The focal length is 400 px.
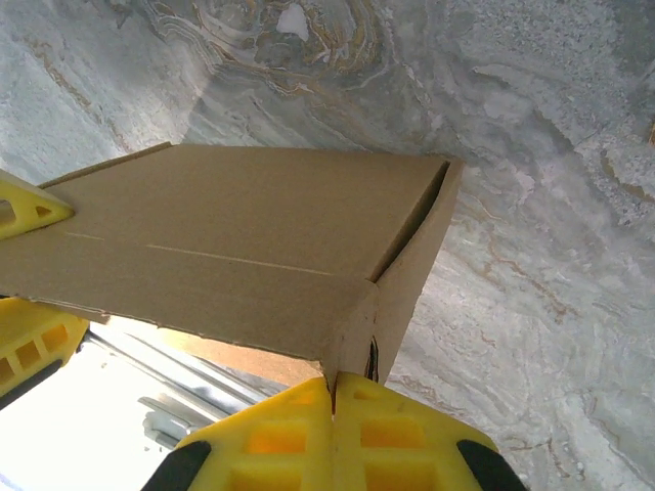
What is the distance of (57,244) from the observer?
5.51 inches

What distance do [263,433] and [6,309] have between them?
156 millimetres

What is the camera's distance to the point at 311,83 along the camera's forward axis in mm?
248

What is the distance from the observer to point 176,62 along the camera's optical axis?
27.4 centimetres

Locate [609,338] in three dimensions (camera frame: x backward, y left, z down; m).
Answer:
(-0.241, -0.171, 0.056)

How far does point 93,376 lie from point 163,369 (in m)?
0.109

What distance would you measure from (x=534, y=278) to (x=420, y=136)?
112 mm

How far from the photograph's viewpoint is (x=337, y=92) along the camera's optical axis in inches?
9.64

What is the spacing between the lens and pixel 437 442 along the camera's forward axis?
0.063 metres

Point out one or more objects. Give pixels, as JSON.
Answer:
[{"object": "box", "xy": [235, 246]}]

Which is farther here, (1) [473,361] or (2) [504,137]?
(1) [473,361]

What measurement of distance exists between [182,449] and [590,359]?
0.269m

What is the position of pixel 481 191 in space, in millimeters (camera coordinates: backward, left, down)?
(-237, -91, -32)

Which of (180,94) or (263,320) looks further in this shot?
(180,94)

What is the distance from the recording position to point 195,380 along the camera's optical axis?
0.388m

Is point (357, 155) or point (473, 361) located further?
point (473, 361)

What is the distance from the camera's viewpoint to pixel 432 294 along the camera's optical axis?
27.1cm

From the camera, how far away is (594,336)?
0.244 metres
